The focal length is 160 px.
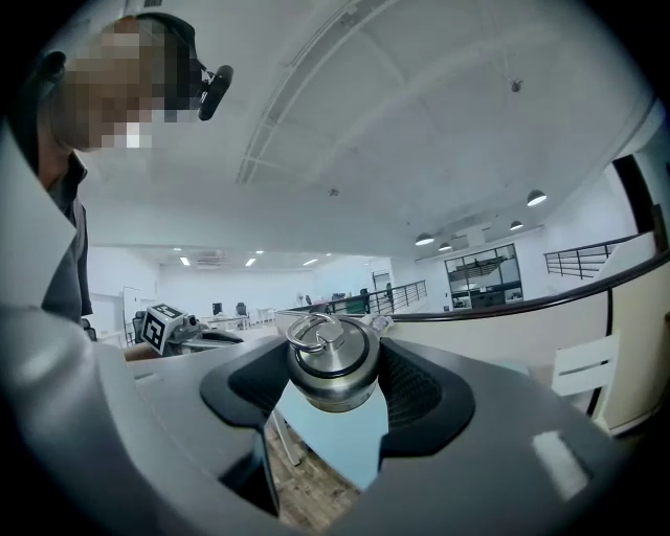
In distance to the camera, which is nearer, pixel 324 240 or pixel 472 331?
pixel 472 331

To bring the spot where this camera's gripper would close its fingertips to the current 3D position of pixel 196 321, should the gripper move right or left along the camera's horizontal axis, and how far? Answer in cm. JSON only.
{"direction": "left", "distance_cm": 26.2}

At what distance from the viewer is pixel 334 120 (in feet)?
6.087

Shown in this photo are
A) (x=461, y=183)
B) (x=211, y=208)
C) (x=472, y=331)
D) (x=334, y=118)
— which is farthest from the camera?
(x=461, y=183)

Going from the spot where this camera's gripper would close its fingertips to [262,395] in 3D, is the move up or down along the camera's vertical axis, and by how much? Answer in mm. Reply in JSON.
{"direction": "down", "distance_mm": 23}

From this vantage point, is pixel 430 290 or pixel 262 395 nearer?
pixel 262 395

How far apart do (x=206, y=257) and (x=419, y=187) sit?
6.946 meters

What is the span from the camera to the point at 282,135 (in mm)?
1942

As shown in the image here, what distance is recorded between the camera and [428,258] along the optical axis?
6.039 m

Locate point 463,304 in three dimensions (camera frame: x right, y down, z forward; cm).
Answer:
(516.6, 175.4, 530.5)

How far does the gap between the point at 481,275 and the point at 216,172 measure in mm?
8506

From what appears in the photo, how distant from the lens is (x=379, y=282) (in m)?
5.451

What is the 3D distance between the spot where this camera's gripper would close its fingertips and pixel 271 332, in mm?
2418

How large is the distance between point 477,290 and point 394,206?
16.038 feet

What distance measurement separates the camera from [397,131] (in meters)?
2.096

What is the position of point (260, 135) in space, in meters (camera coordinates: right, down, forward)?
(-1.013, -1.670, 1.648)

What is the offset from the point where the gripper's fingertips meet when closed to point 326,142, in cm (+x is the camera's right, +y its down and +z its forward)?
(-16.1, -197.0, 209.8)

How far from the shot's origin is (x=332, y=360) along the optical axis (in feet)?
0.290

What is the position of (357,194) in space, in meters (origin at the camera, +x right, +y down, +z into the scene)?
(0.506, -1.614, 3.613)

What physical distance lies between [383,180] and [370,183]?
313mm

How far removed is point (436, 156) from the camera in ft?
8.416

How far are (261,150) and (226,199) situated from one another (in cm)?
106.6

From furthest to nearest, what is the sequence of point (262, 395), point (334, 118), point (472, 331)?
point (334, 118), point (472, 331), point (262, 395)

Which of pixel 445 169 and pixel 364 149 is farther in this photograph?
pixel 445 169

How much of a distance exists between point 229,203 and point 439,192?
4.882 metres

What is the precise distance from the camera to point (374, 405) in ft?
1.692

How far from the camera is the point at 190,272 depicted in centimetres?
429.1
